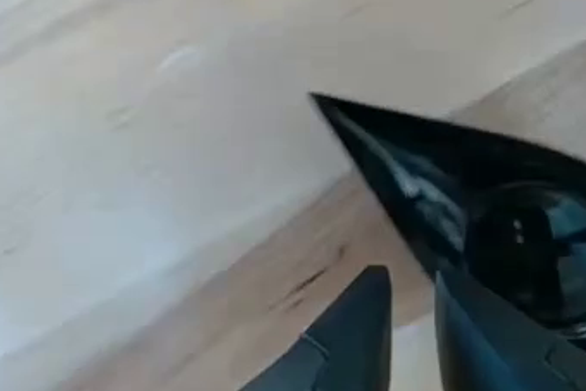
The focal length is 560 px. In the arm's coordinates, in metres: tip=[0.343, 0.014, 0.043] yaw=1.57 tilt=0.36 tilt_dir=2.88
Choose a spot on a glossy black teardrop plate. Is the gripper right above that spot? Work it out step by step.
Glossy black teardrop plate: pixel (505, 209)
Spot straight below the gripper: (396, 274)
Gap right in the picture ≈ 0.023 m
Gap up in the picture ≈ 0.017 m
Picture right, in the arm's axes = (cos(yaw), sin(yaw)) = (cos(1.57), sin(1.57)) = (0.001, 1.000)
Picture up, in the arm's axes = (-sin(yaw), cos(yaw)) = (-1.000, 0.001)
Move = gap right × picture right + gap up × picture up = 0.023 × (0.001, 1.000) + 0.017 × (-1.000, 0.001) = (-0.017, 0.023) m
Target = tip + move = (0.343, 0.014) + (-0.017, 0.023) = (0.326, 0.037) m
Distance to move = √((-0.017)² + 0.023²) = 0.029 m
Lined up (within 0.02 m)? 0.029 ≥ 0.02, so no
